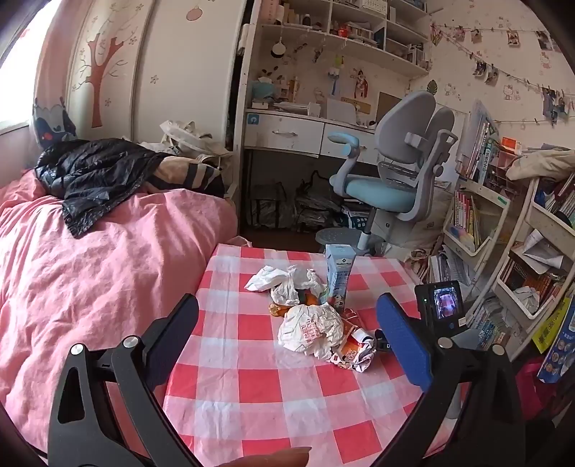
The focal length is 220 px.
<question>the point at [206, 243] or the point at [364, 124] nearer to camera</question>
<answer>The point at [206, 243].</answer>
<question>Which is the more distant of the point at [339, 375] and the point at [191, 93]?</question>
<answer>The point at [191, 93].</answer>
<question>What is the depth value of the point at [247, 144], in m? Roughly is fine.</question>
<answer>1.10 m.</answer>
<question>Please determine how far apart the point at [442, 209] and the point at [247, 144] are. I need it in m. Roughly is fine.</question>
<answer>1.05 m.</answer>
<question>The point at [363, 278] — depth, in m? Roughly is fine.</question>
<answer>0.50 m.</answer>
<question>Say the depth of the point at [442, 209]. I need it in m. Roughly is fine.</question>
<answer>0.88 m.</answer>
